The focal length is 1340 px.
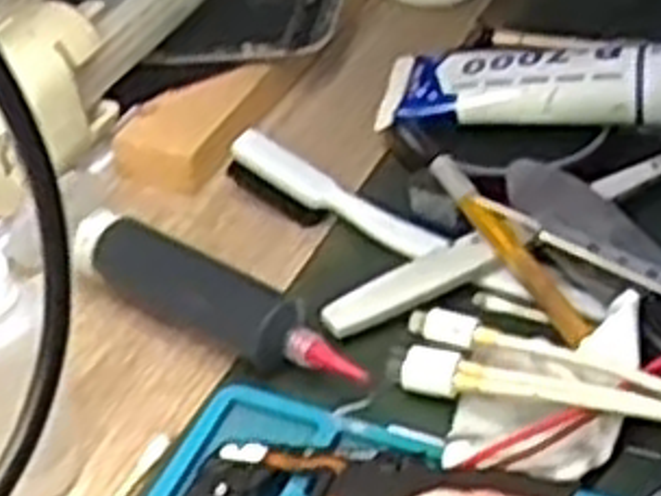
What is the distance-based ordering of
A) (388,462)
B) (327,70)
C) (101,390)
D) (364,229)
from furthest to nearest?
(327,70)
(364,229)
(101,390)
(388,462)

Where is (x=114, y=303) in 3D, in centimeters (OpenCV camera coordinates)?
(-7.3, 1.9, 44.7)

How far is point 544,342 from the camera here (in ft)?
1.329

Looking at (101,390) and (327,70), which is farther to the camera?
(327,70)

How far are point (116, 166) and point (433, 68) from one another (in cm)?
12.7

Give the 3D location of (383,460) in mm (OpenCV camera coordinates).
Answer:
(15, 60, 376)

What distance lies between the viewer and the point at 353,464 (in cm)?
37.4

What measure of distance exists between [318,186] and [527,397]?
0.386ft

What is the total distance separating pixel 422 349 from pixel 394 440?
36 millimetres

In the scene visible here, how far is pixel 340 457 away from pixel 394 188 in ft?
0.414

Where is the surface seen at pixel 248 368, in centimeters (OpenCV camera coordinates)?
(-2.5, 3.7, 41.4)

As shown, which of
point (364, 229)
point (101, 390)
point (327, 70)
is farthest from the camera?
point (327, 70)

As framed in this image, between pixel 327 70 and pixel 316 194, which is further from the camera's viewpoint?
pixel 327 70

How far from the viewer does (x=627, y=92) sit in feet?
1.582

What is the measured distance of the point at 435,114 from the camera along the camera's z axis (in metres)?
0.500

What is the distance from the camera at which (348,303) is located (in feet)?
1.473

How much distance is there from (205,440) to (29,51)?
149 millimetres

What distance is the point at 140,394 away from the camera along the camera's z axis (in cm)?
42.2

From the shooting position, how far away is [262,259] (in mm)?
477

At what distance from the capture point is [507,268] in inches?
17.35

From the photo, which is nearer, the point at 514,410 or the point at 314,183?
the point at 514,410

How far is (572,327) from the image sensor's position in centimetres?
42.0

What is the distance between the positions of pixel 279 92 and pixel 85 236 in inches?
4.64
